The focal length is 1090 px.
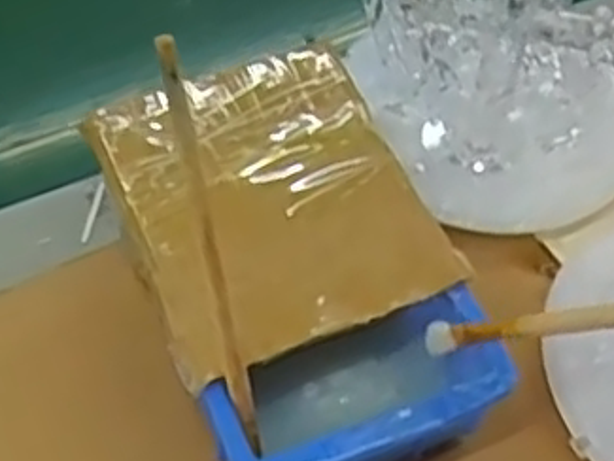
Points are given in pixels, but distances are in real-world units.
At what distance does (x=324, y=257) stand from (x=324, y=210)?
0.018m

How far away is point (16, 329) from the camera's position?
1.333 ft

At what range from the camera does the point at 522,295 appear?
0.426 metres

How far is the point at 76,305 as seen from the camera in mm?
414

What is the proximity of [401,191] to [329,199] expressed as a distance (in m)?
0.026

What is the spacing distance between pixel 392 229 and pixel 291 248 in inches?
1.42

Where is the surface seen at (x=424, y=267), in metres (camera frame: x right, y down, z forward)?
(0.039, 0.012, 0.368)

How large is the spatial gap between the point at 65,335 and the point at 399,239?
0.434 feet

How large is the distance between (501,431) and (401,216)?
0.083 m

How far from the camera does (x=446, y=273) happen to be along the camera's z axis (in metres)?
0.368

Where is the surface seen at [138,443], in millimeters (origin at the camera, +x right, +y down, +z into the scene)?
(-60, 76, 386)

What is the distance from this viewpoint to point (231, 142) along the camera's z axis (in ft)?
1.263

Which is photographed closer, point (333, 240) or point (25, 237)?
point (333, 240)

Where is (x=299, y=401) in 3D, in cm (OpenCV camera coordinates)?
(-0.3, 5.9, 37.6)

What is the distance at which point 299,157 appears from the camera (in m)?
0.383

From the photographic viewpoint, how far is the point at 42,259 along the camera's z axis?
42.5 centimetres

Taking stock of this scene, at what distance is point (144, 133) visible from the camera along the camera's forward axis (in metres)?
0.386

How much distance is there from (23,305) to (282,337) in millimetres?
120

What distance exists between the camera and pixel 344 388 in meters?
0.379

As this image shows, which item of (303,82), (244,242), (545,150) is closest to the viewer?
(244,242)

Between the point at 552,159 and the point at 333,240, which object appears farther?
the point at 552,159

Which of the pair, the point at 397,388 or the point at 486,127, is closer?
the point at 397,388

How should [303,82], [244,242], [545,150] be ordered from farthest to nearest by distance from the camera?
[545,150] → [303,82] → [244,242]
